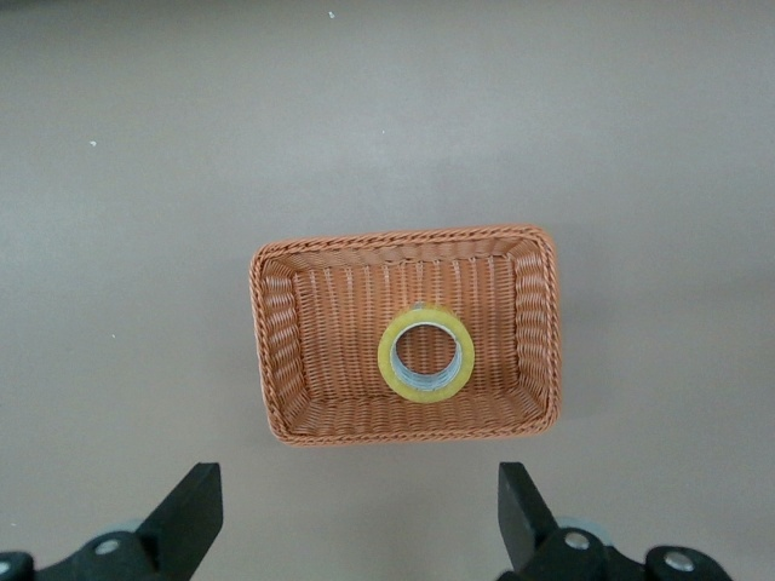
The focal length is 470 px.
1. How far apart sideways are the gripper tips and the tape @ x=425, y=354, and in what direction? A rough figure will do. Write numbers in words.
Right by fifty-three millimetres.
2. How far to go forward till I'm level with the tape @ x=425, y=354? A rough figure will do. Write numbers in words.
Four hundred twenty-seven millimetres.
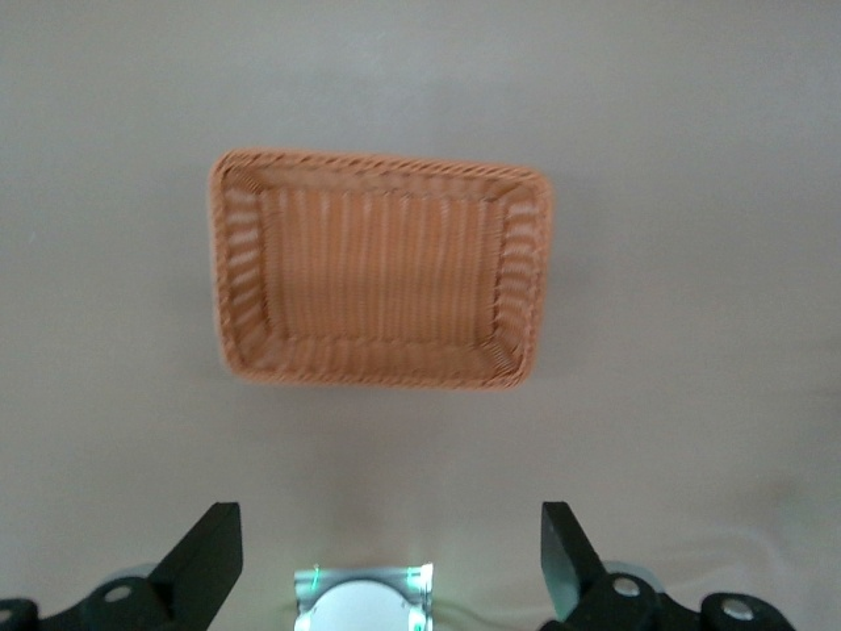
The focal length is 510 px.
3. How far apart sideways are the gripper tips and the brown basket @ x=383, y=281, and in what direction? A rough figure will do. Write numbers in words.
Left by thirty-eight millimetres.
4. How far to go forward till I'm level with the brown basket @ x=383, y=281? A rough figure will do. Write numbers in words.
Four hundred thirty-three millimetres.
